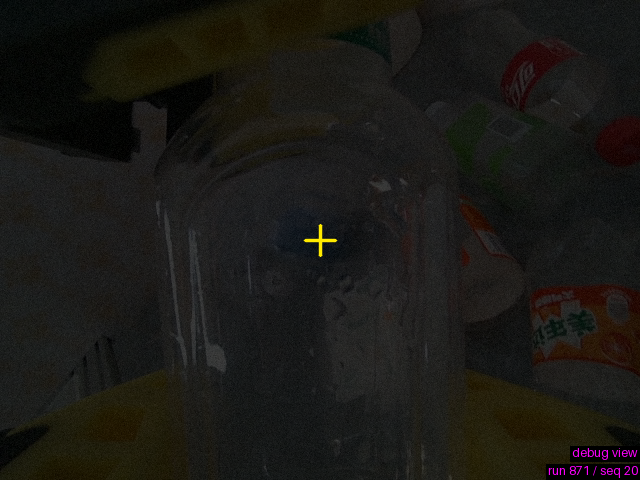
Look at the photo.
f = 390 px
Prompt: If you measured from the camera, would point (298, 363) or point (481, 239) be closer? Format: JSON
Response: {"result": "point (298, 363)"}

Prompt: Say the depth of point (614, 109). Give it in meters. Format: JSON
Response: {"result_m": 0.271}

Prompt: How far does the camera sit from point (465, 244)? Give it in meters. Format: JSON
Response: {"result_m": 0.245}

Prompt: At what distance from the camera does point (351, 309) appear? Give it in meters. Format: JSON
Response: {"result_m": 0.078}

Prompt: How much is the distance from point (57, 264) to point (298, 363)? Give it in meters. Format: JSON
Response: {"result_m": 0.655}

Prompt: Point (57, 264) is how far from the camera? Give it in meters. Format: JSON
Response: {"result_m": 0.592}

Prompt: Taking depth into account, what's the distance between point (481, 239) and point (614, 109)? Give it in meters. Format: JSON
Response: {"result_m": 0.140}

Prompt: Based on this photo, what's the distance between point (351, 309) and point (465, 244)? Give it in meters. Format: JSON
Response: {"result_m": 0.188}

